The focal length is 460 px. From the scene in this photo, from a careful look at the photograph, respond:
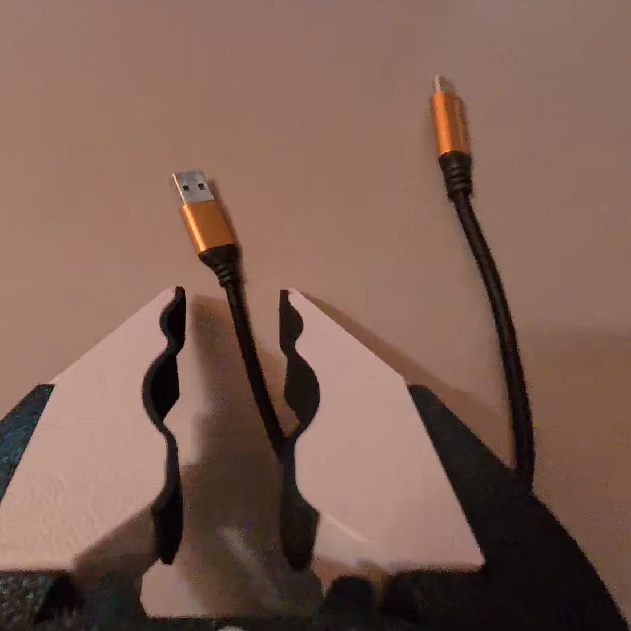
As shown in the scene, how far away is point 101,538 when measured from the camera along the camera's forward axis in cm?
5.9

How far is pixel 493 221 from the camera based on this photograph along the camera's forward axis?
0.159m

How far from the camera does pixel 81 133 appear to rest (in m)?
0.173

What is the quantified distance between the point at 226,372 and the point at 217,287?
0.030 meters

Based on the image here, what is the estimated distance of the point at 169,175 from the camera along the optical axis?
6.61 inches

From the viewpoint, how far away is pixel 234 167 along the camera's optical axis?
0.167m

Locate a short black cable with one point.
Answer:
(247, 364)

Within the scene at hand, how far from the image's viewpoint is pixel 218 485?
0.144m

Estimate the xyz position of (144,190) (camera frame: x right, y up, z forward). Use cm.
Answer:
(-6.7, 4.7, 16.7)

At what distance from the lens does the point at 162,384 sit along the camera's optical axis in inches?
3.80

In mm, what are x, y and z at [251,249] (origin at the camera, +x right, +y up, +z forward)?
(-25, 23, 161)

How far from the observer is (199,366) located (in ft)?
0.501
